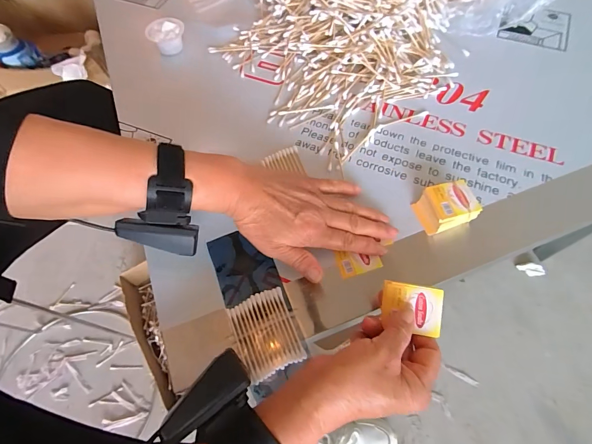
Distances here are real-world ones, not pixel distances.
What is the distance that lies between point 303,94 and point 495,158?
249 mm

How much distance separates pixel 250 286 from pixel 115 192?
0.499ft

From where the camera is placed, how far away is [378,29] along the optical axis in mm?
444

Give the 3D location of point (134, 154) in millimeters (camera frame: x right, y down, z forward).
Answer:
(-130, -54, 276)

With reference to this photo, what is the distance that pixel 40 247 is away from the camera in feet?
2.842

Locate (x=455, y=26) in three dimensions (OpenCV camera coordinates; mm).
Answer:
(233, -286, 502)

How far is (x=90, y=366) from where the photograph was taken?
73.5 cm

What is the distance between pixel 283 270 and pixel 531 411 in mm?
674

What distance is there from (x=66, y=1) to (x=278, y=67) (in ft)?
3.638

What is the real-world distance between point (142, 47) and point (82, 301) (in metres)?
0.587

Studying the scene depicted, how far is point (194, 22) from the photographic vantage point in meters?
0.524

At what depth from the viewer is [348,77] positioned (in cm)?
45.4

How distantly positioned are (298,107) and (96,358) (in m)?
0.691

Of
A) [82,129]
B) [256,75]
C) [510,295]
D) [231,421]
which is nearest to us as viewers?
[231,421]

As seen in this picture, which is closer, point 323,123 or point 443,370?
point 323,123

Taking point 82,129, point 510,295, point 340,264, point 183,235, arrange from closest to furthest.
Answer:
point 82,129, point 183,235, point 340,264, point 510,295

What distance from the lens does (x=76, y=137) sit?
0.842 feet

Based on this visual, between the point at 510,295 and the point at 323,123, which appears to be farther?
the point at 510,295

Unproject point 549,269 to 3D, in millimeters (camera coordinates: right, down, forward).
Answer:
(591, 111, 798)

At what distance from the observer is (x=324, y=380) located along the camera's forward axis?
0.242 m

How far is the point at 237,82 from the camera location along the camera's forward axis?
47.9 cm

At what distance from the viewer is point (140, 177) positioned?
27.2 cm
